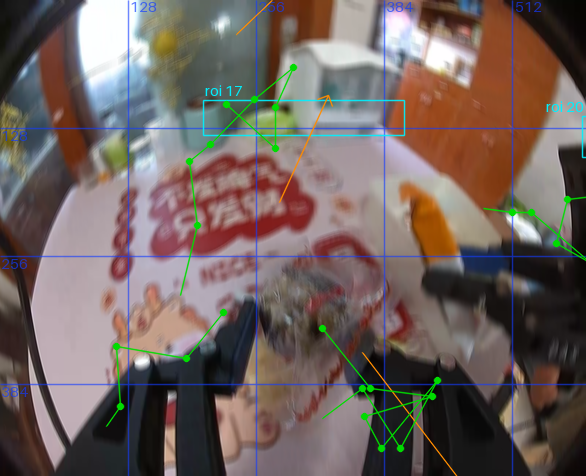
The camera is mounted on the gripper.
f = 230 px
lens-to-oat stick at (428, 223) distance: 5.3 in
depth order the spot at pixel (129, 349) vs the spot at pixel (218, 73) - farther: The spot at pixel (218, 73)
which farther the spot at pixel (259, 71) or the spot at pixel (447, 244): The spot at pixel (259, 71)
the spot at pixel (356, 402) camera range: 8.5 in
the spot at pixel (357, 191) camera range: 17.7 in
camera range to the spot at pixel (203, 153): 20.1 in
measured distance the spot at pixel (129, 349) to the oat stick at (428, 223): 14.3 in
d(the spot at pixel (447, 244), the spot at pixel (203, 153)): 22.1 in
